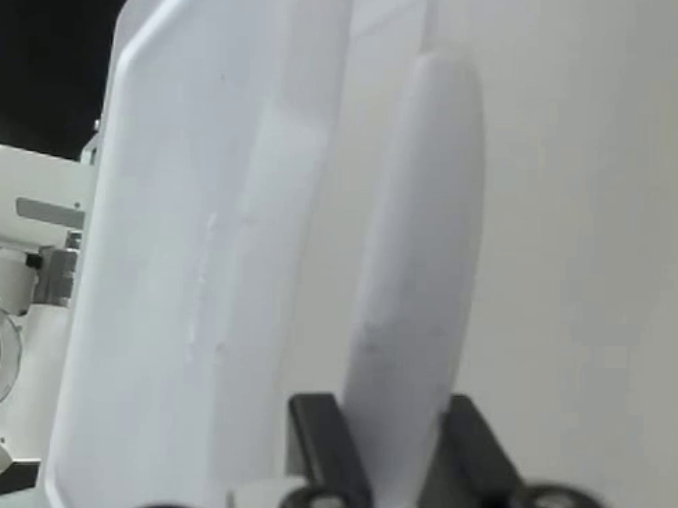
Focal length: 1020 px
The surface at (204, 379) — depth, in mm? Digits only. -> 234
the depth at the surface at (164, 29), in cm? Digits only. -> 42.3
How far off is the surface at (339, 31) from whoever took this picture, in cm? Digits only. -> 22.5
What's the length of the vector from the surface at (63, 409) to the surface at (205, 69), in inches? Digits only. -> 9.4
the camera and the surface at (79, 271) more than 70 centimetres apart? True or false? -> False.
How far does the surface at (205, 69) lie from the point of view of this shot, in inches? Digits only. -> 12.8
